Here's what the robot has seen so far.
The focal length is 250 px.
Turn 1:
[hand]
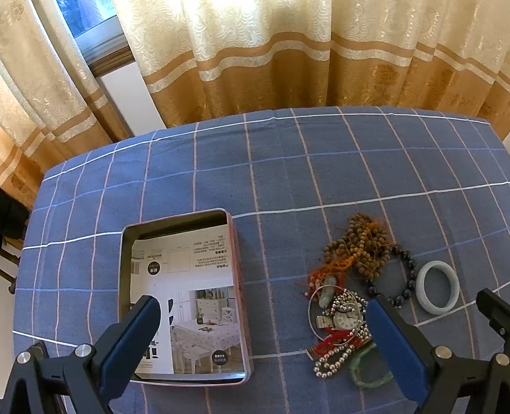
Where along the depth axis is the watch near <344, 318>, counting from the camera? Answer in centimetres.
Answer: approx. 25.0cm
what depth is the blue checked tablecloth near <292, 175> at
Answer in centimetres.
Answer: approx. 36.3cm
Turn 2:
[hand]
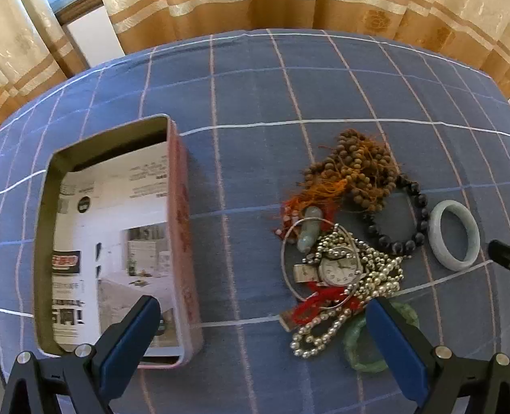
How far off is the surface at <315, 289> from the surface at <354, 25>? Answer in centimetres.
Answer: approx. 76.9cm
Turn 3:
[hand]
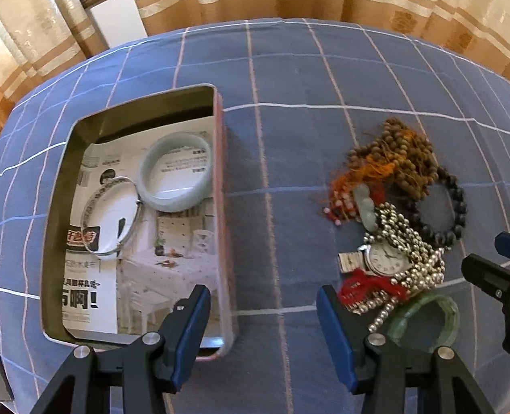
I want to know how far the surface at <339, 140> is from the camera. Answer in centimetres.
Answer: approx. 21.2cm
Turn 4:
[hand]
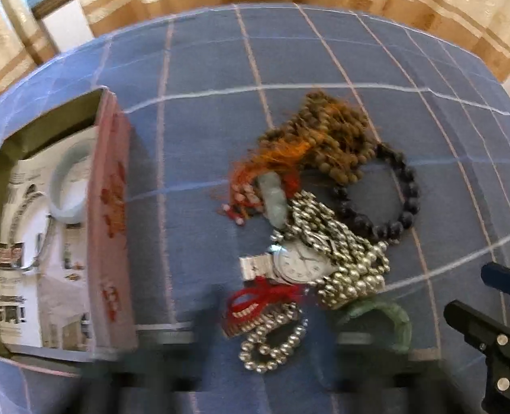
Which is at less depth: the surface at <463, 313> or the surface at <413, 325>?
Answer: the surface at <463, 313>
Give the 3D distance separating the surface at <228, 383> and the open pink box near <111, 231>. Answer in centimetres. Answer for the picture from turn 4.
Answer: approx. 11.9cm
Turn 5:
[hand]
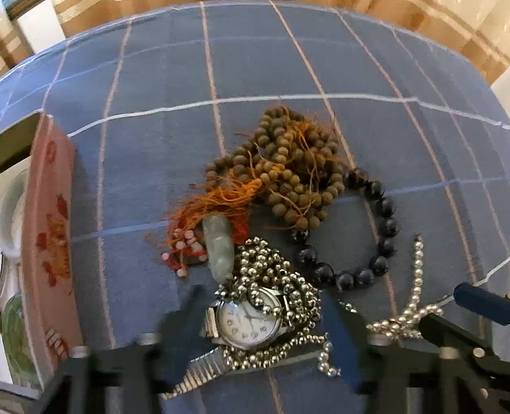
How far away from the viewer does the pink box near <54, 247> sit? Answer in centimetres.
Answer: approx. 11.5cm
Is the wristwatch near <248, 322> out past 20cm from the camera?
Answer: no
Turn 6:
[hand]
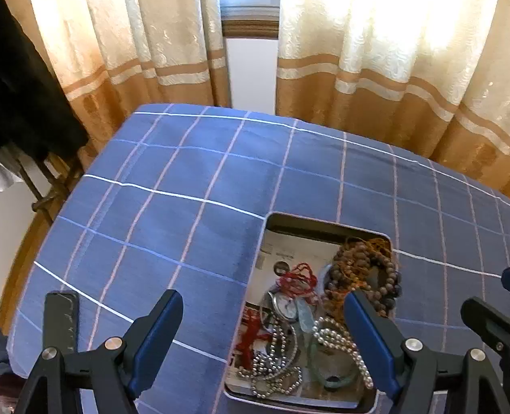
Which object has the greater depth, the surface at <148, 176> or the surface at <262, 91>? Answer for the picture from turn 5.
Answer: the surface at <262, 91>
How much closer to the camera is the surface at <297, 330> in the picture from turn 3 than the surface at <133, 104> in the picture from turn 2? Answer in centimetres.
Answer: 11.2cm
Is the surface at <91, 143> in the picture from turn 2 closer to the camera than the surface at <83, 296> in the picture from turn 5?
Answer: no
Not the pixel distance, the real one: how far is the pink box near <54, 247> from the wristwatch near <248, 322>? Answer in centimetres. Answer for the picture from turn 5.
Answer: approx. 12.7cm
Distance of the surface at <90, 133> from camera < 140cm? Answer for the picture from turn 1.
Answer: yes
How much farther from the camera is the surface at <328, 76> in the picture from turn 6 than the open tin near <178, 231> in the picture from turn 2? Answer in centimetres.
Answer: 48.8cm
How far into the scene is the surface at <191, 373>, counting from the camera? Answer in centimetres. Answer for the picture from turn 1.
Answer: approx. 23.9cm
